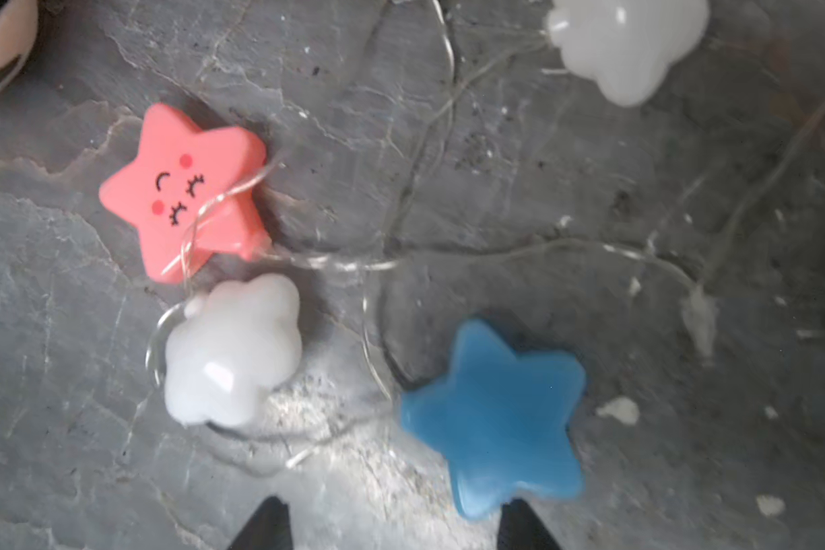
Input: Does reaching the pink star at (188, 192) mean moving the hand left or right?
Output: left
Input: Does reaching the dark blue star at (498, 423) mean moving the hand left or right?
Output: right
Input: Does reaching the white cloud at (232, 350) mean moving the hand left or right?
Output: left
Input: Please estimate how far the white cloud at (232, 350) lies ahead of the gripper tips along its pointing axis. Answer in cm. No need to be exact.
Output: 5cm
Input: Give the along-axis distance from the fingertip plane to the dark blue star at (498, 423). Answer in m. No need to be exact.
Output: 0.04m
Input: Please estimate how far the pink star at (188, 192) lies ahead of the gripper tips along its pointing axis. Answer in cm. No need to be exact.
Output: 8cm
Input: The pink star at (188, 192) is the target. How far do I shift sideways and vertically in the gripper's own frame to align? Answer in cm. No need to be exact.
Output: 7cm left; 4cm up
